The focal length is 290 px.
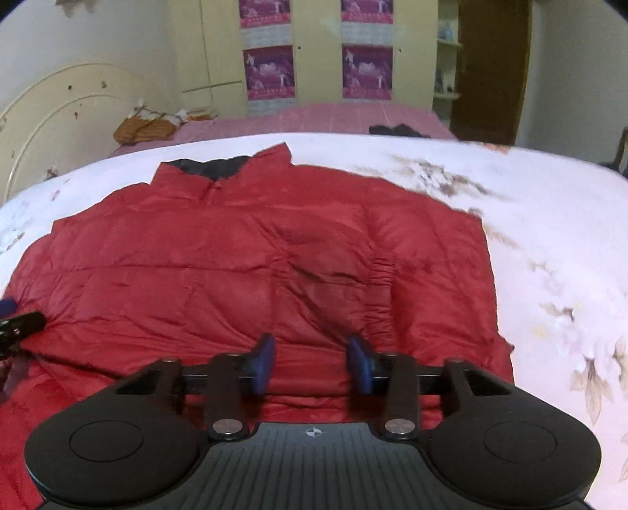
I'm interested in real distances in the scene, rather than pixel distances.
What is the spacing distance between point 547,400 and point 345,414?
141mm

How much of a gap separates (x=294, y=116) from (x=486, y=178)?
4.555 feet

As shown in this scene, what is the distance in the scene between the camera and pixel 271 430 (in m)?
0.06

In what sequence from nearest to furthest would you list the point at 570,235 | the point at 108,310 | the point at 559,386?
the point at 559,386 < the point at 108,310 < the point at 570,235

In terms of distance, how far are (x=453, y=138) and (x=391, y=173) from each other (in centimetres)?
113.0

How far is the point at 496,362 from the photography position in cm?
15.6

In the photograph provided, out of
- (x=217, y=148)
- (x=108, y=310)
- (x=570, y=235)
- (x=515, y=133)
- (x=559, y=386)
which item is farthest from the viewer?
(x=515, y=133)

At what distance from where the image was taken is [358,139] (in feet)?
1.46

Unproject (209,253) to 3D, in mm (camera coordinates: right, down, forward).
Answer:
(-81, -17, 214)

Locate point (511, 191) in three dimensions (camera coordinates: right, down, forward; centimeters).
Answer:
(26.4, -11.4, 32.9)

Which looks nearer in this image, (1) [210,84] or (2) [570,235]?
(2) [570,235]

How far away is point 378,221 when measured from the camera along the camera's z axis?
247 mm

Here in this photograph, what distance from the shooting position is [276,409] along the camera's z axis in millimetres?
122

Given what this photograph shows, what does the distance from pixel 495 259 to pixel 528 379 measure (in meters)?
0.12

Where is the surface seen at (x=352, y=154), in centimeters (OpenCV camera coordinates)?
(5.0, -17.5, 40.2)

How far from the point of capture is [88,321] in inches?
7.23

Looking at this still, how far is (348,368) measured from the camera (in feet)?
0.42

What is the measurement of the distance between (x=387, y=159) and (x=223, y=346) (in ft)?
1.11

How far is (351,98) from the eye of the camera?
200.4cm

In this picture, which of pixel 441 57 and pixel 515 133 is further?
pixel 515 133

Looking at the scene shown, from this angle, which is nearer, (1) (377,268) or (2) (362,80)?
(1) (377,268)

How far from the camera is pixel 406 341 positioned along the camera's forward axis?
0.17 m

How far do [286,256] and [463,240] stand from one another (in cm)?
15.1
